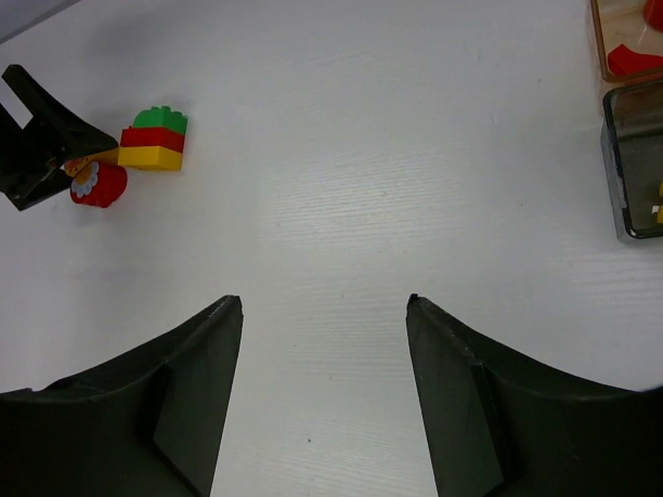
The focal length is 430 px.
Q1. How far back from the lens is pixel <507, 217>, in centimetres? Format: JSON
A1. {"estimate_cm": 30.0}

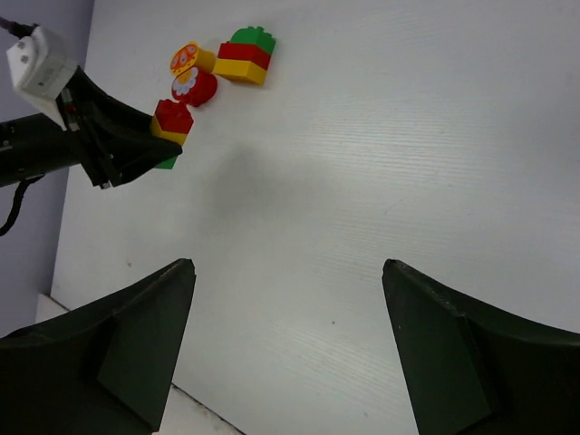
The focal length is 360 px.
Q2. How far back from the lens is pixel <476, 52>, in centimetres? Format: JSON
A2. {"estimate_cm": 30.8}

